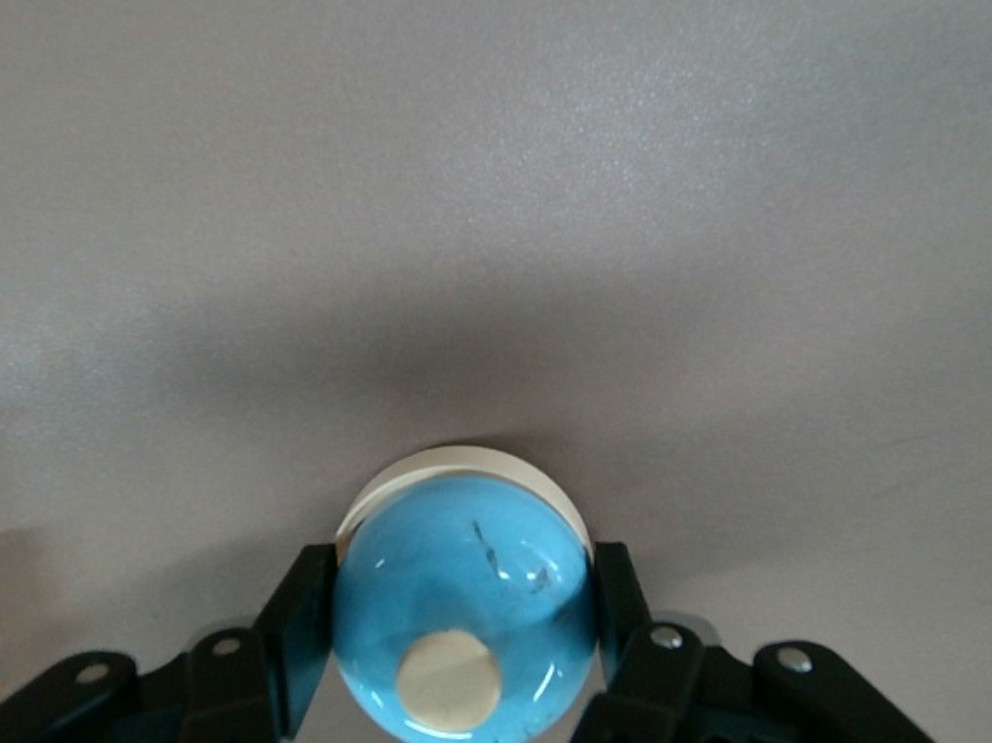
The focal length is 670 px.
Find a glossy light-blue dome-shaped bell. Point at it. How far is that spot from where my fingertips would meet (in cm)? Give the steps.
Where the fingertips would meet: at (462, 573), depth ≈ 16.4 cm
Glossy light-blue dome-shaped bell: at (462, 591), depth ≈ 12.7 cm
Ahead = object depth - fingertip depth = 12.7 - 16.4 = -3.7 cm
Right of the fingertips ≈ 0.2 cm
Down from the fingertips ≈ -1.0 cm
Distance = √(ahead² + right² + down²) = √((-3.7)² + 0.2² + (-1.0)²) = 3.8 cm
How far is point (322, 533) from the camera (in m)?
0.169
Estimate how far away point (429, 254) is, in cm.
16.0
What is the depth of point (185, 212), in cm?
15.9
